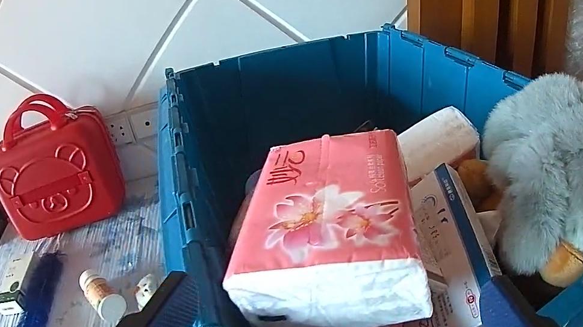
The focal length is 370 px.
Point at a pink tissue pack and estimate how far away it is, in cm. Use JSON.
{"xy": [324, 256], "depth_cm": 14.9}
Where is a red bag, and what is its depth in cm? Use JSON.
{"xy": [53, 175], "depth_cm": 58.3}
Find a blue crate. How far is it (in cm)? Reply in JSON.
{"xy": [221, 115], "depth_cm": 59.2}
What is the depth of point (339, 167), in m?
0.203
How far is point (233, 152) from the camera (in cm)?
62.6
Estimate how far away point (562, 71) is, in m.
0.926
